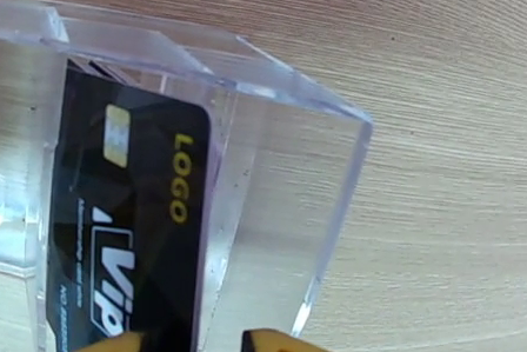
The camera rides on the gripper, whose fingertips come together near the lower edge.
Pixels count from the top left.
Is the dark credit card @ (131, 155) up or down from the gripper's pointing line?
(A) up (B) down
(A)
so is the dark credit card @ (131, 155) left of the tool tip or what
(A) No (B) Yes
(B)
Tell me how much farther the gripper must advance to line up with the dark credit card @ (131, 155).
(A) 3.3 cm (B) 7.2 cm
(A)
